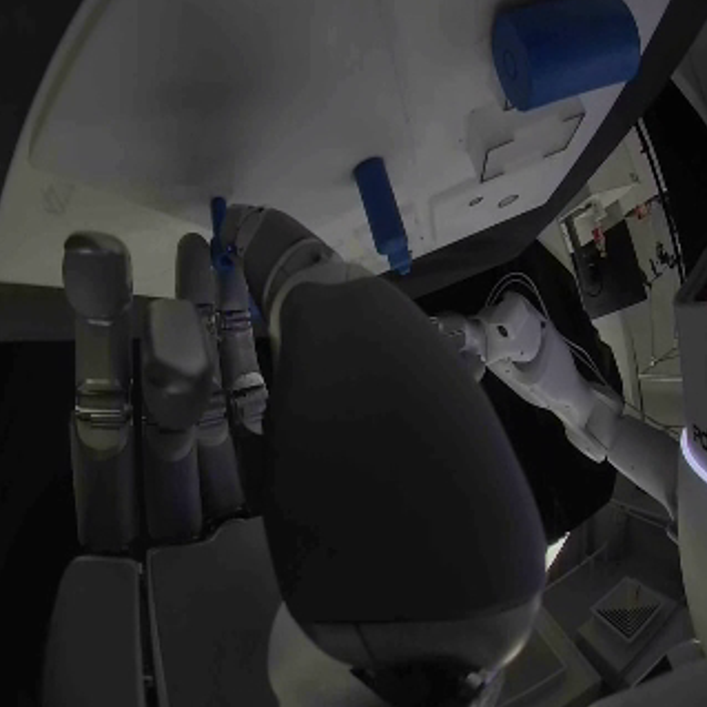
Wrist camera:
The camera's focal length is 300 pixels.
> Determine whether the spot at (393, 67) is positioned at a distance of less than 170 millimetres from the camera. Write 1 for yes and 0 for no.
1
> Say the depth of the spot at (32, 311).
13 centimetres
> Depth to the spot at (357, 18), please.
6 centimetres
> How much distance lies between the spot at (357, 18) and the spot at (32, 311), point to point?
24 centimetres
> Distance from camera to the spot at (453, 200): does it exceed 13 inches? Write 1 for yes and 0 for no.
0
